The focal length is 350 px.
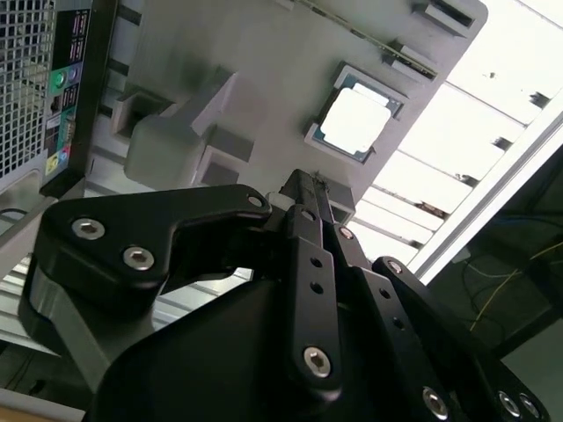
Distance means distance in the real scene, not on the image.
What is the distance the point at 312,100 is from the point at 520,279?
5.059ft

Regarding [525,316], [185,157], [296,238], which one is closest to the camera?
[296,238]

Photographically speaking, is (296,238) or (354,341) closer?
(354,341)

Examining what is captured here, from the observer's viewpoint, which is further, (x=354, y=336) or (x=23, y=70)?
(x=23, y=70)

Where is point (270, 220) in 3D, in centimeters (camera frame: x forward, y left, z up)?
(11.9, 0.3, -0.4)

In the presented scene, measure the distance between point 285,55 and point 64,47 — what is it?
147mm

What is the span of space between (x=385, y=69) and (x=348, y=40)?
0.116ft

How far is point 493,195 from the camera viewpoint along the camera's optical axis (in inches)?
12.43

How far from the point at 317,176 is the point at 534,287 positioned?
5.162ft

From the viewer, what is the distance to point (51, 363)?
78.16 inches

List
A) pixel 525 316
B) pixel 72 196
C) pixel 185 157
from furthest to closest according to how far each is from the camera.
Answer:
1. pixel 525 316
2. pixel 72 196
3. pixel 185 157

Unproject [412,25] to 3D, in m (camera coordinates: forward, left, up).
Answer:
(0.240, -0.092, 0.128)

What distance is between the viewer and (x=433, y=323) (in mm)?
97

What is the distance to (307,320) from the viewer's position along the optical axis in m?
0.071

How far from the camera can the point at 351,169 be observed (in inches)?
11.82

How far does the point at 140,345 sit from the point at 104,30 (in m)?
0.254

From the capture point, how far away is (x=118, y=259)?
69 millimetres

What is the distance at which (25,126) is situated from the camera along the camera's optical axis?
0.216 metres

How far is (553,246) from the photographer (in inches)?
51.55

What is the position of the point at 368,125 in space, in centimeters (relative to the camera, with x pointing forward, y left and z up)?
(26.4, -6.7, 6.4)

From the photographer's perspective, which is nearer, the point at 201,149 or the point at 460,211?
the point at 201,149

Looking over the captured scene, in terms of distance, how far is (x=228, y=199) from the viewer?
0.107 m
